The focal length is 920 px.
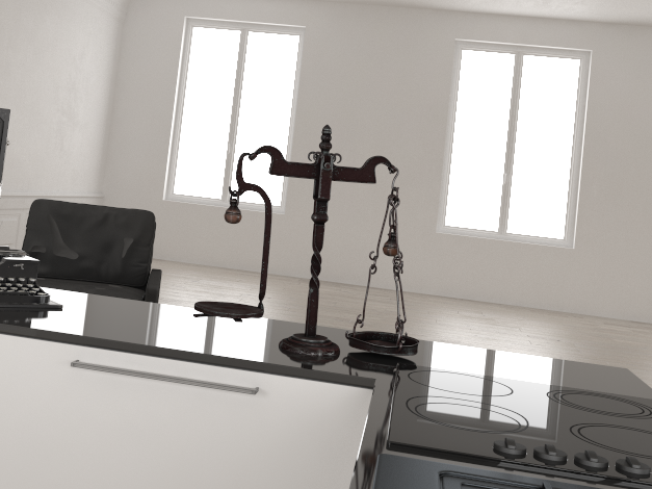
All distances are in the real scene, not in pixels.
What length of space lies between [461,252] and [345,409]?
10.8 meters

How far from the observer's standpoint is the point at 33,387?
1.86 metres

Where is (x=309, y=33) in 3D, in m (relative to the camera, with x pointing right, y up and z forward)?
(-0.22, 2.91, 12.52)

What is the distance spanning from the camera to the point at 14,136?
32.2ft

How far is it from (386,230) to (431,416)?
11.1m

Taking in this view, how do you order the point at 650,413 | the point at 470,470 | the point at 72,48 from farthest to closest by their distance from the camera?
1. the point at 72,48
2. the point at 650,413
3. the point at 470,470

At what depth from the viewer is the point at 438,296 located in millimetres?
12451

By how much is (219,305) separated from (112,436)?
0.34 meters

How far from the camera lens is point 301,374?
71.1 inches

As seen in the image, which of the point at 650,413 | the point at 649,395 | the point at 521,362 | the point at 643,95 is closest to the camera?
the point at 650,413

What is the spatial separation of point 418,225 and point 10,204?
5.35m

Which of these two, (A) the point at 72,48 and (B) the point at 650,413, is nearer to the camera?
(B) the point at 650,413

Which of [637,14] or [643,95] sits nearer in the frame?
[637,14]

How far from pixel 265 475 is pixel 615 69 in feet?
37.3

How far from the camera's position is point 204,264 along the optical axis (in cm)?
1282

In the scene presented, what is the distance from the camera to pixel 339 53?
492 inches

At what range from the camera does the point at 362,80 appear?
1248 centimetres

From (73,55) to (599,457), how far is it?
422 inches

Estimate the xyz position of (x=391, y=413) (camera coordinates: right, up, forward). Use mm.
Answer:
(101, -262, 1501)

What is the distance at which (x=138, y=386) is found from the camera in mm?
1840

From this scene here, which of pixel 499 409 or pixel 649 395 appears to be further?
pixel 649 395

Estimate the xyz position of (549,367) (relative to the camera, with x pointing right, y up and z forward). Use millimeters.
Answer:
(504, -273, 2176)

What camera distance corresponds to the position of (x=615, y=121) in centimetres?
1218
